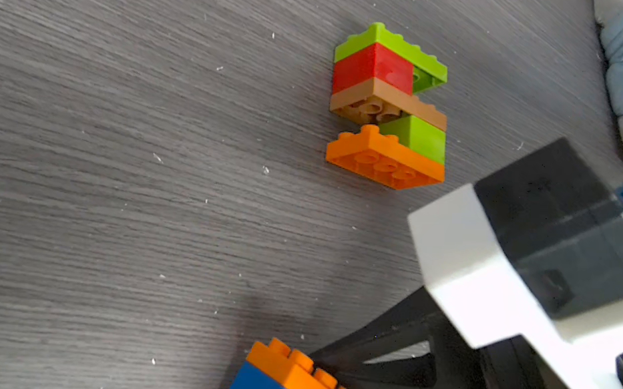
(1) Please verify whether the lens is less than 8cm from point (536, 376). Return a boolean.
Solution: False
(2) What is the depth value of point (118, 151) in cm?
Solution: 17.8cm or so.
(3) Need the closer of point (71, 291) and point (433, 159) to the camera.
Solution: Point (71, 291), I think.
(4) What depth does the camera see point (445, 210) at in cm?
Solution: It's about 14.1cm away.
